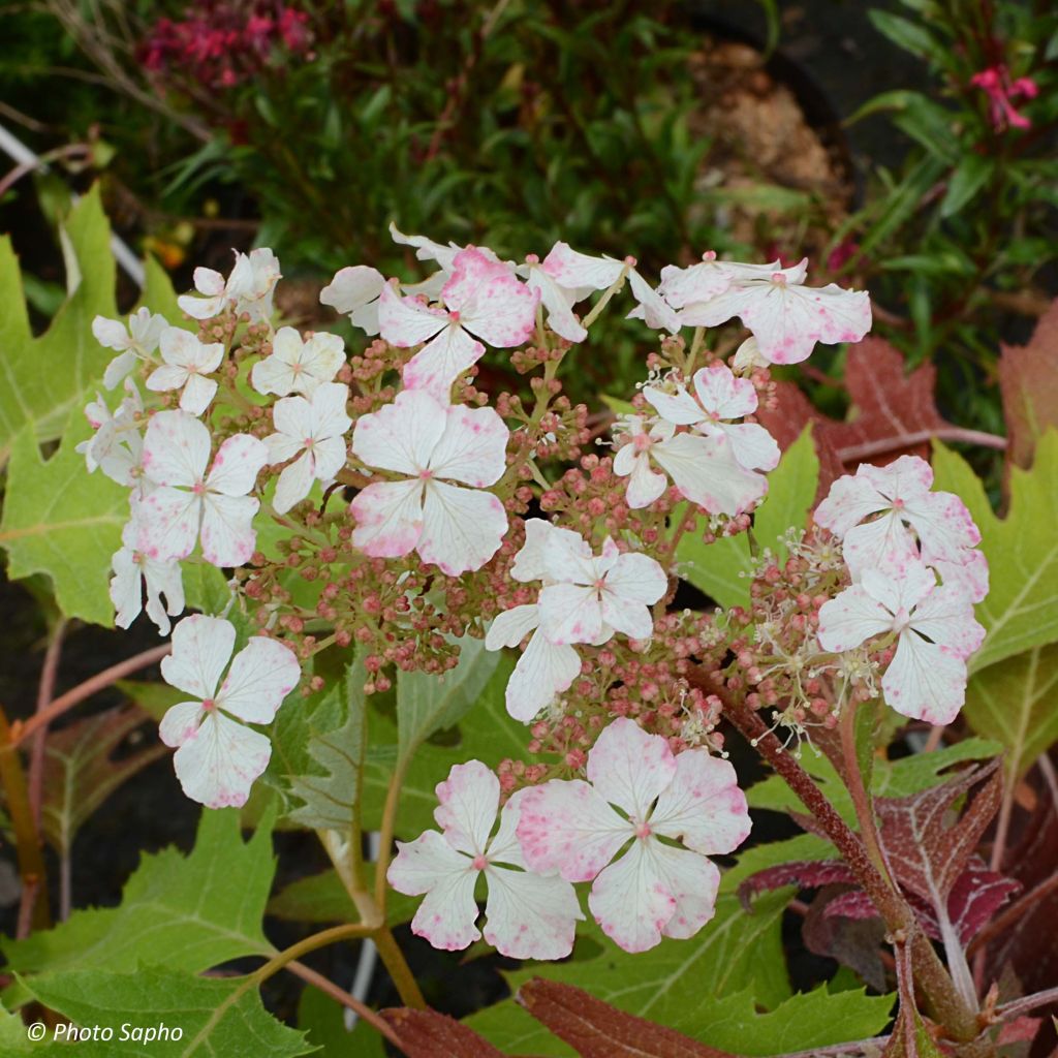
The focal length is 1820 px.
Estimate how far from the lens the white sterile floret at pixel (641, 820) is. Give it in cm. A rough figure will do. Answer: 30 cm
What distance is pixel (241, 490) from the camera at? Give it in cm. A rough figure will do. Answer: 31 cm
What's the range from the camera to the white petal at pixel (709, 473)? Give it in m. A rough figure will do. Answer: 0.30 m
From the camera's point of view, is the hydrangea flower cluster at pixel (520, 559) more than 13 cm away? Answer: Yes
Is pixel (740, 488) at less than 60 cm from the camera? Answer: Yes
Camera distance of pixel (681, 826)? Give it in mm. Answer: 304 mm
